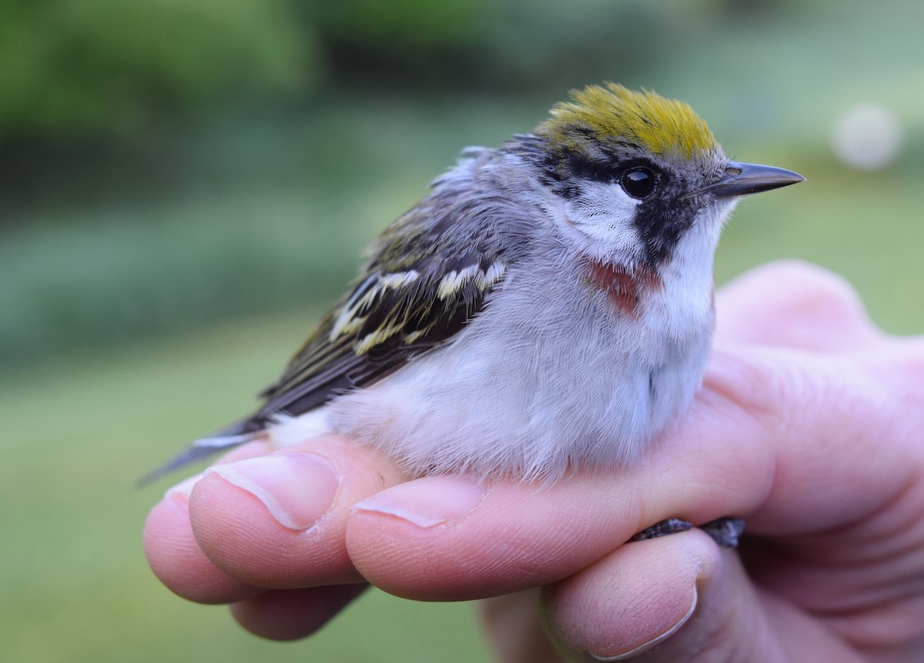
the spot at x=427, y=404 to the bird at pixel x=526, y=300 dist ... 0.018m
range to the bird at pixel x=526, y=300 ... 0.132m
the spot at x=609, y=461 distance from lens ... 0.130m
